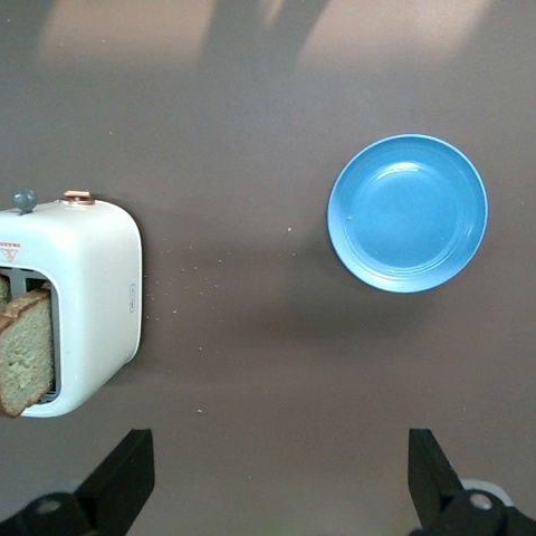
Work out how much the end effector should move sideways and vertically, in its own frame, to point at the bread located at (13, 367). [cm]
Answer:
26.5 cm left, then 4.7 cm down
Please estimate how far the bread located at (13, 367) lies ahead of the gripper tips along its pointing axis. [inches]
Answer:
Approximately 9.1 in
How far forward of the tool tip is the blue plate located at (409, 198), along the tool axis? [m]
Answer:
Approximately 0.402 m
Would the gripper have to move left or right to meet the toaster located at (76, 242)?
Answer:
Left
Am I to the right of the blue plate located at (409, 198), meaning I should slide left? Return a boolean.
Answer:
False
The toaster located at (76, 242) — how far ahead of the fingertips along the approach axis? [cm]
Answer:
Approximately 27.6 cm
